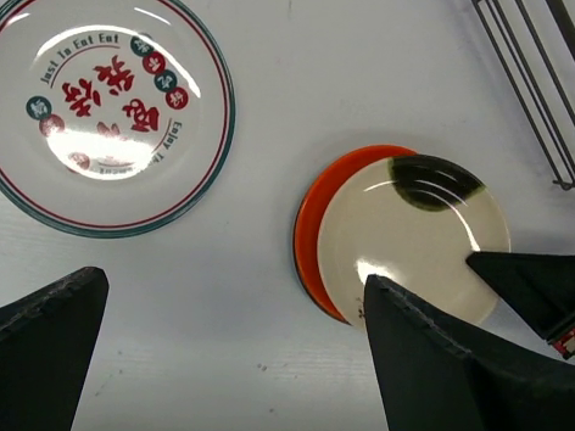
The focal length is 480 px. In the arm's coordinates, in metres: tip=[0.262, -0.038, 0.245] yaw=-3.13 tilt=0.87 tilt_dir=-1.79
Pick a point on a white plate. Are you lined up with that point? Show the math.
White plate: pixel (100, 101)
Spot straight below the gripper: (167, 236)
Gap right in the image ≈ -0.048 m
Gap up in the image ≈ 0.098 m
Image right, in the arm's axes = (cos(yaw), sin(yaw)) = (cos(-3.13), sin(-3.13)) = (-1.000, -0.012)
Image up, in the arm's axes = (-sin(yaw), cos(yaw)) = (0.012, -1.000)
Move = gap right × image right + gap up × image up = -0.048 × (-1.000, -0.012) + 0.098 × (0.012, -1.000) = (0.049, -0.097) m
Goal = tip + move = (0.262, -0.038) + (0.049, -0.097) = (0.311, -0.135) m
Length of the move = √(0.049² + (-0.097)²) = 0.109 m
Lined up (within 0.02 m)? 0.109 ≥ 0.02, so no
